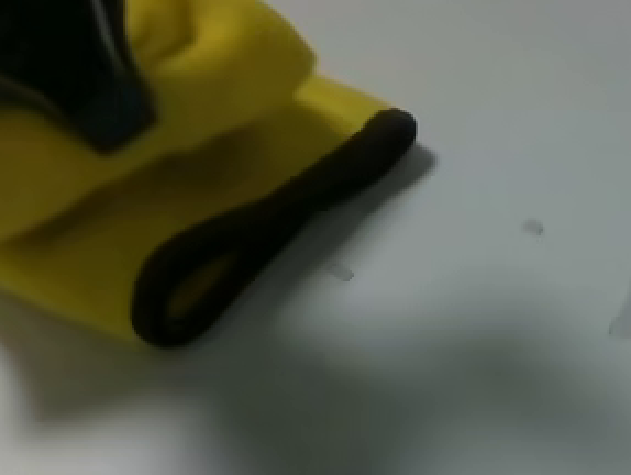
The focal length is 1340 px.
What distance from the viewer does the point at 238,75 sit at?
490 millimetres

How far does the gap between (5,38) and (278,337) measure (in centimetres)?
16.3

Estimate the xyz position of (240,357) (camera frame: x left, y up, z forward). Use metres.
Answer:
(0.027, -0.044, 0.498)

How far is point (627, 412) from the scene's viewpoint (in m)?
0.46

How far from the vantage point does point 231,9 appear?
0.50 meters

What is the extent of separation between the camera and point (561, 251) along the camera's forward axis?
515mm

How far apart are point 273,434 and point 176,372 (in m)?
0.05

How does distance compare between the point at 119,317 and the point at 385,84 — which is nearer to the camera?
the point at 119,317

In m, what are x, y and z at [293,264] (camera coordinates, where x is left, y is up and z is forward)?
(0.009, -0.011, 0.527)

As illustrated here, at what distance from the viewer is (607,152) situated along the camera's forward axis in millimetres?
551

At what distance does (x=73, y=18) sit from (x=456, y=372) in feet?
0.60

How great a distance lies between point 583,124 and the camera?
56.4cm

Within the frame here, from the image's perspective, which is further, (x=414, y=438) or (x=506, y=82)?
(x=506, y=82)

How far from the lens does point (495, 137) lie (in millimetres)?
565

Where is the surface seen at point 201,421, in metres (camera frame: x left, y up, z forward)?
(0.040, -0.065, 0.479)

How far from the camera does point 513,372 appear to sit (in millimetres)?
476

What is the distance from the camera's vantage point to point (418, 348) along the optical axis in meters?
0.49

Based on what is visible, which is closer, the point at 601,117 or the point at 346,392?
the point at 346,392

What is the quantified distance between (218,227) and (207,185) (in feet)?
0.10

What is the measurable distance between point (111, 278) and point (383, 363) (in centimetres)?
10.4

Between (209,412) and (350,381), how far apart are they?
5.1 centimetres
